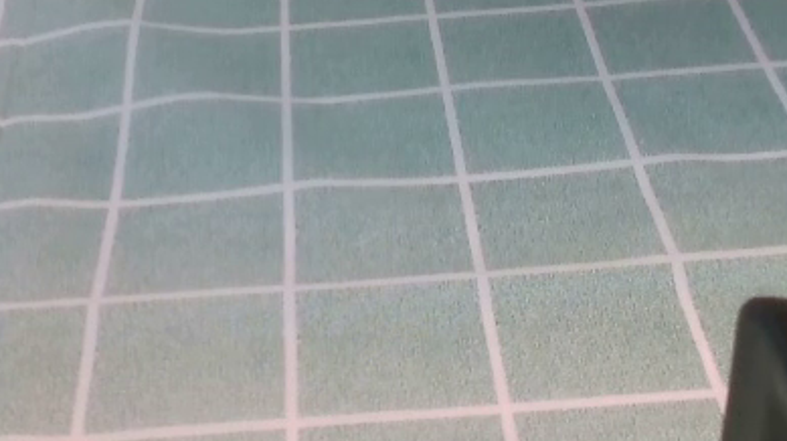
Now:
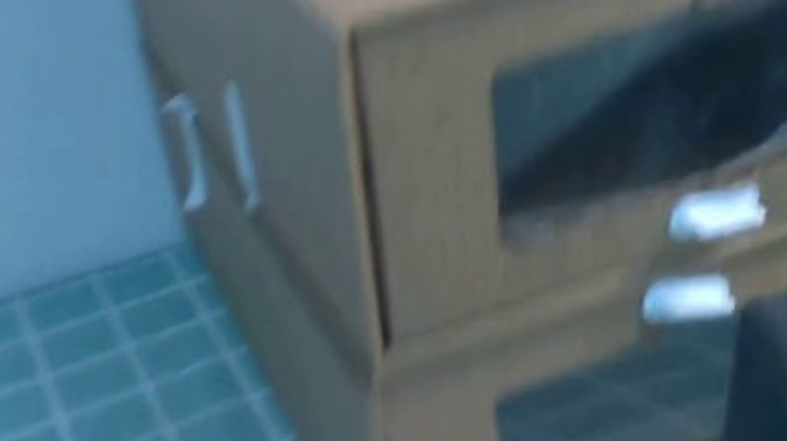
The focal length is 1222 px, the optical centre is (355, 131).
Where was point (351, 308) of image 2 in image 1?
out of view
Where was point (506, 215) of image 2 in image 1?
out of view
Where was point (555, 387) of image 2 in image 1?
out of view
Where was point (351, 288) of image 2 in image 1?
out of view
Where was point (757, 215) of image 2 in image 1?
out of view
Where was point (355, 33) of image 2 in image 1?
out of view
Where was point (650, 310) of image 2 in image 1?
out of view
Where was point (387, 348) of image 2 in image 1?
out of view
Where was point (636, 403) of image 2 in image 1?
out of view
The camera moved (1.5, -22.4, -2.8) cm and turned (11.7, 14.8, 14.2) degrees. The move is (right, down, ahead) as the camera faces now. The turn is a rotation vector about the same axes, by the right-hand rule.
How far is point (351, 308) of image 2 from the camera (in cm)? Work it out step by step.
Match in image 1: out of view, so can't triangulate
Estimated depth ≈ 43.1 cm
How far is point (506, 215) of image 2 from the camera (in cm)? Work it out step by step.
Match in image 1: out of view, so can't triangulate
Estimated depth ≈ 42.5 cm
